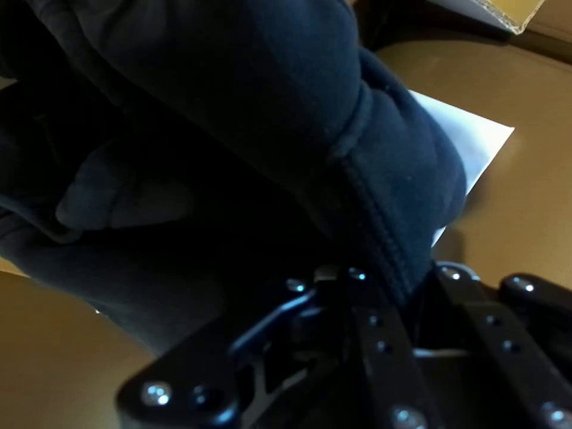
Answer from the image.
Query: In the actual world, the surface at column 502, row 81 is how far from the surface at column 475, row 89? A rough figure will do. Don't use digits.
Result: Twenty-four millimetres.
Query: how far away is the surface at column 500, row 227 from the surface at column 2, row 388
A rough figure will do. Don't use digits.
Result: Five hundred forty-eight millimetres.
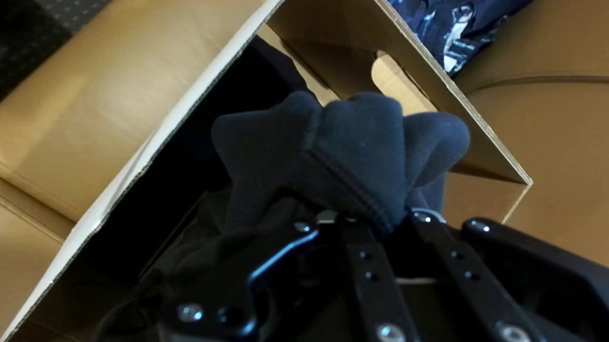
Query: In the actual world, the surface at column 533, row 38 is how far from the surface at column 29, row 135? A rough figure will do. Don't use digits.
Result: Seven hundred sixty-one millimetres.
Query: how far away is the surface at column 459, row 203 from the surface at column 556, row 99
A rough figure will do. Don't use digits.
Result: One hundred ninety-one millimetres.
